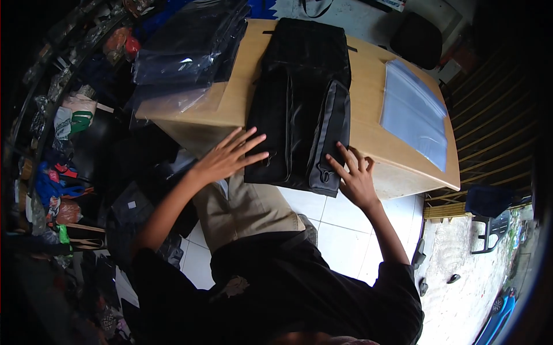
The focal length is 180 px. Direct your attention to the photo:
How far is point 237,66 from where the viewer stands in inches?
17.94

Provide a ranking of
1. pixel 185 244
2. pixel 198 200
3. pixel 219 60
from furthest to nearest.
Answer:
pixel 185 244, pixel 198 200, pixel 219 60

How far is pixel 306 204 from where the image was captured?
1169 mm

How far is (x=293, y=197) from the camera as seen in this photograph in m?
1.203

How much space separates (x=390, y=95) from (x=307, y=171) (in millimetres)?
412

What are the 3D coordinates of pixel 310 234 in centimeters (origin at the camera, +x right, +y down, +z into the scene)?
(13.2, 19.7, 62.1)

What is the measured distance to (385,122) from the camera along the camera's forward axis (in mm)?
430

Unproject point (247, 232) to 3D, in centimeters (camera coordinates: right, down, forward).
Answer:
(-7.8, 14.8, 48.8)

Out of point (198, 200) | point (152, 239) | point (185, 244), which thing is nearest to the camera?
point (152, 239)

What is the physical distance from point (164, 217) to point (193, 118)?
26.7 centimetres

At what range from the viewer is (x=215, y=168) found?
38.3cm

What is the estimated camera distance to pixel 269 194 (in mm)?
531

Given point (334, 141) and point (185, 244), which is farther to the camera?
point (185, 244)

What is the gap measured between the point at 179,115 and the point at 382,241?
641mm

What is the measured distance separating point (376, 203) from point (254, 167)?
31.3 centimetres

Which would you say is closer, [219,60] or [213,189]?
[219,60]

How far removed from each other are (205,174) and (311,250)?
0.335 m

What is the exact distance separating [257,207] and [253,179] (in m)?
0.130

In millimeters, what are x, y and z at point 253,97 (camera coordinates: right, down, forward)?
(-54, -214, 419)

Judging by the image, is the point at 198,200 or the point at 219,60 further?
the point at 198,200

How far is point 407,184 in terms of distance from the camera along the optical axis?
0.586 metres

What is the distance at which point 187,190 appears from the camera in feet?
1.218

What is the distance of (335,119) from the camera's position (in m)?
0.393
